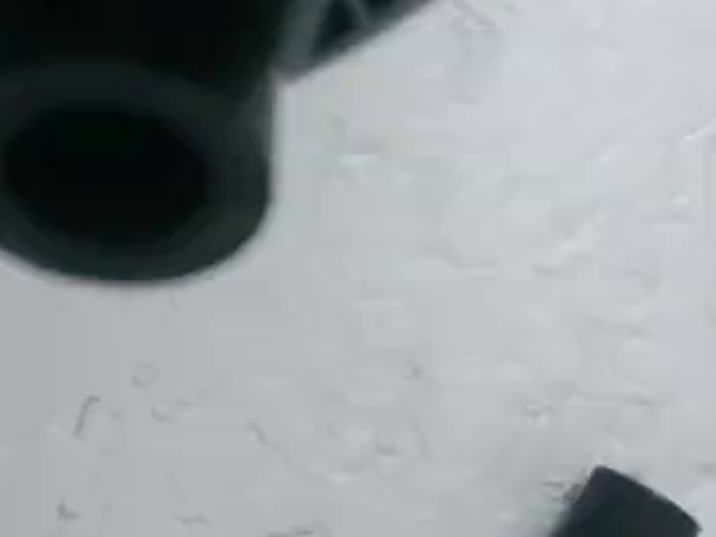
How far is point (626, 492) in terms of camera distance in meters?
0.248

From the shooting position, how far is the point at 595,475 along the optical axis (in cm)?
25.3

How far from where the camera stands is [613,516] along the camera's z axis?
0.816 ft

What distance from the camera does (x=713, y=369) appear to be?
0.806 feet

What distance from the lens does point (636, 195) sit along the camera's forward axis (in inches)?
9.67

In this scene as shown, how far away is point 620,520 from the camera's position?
0.814ft
